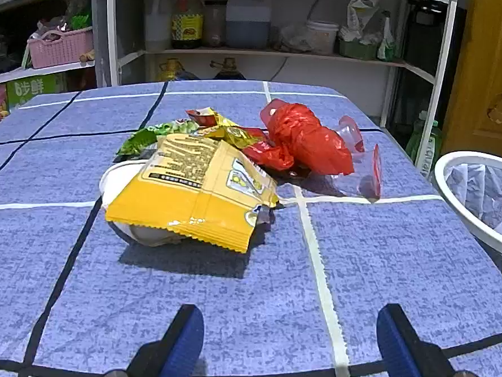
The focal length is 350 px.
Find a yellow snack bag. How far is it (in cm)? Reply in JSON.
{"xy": [201, 189], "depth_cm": 19.3}
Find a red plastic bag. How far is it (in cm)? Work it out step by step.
Position in the image: (294, 128)
Edges: (293, 157), (321, 124)
Size in pixels = sqrt((321 - 293)^2 + (157 - 124)^2) = 43 px
True size: about 3.6 cm
Depth = focal length * true size / size in pixels = 350 * 3.6 / 43 = 29.3 cm
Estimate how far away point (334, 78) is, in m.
1.365
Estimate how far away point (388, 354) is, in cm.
10.2
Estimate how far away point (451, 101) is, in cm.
110.6
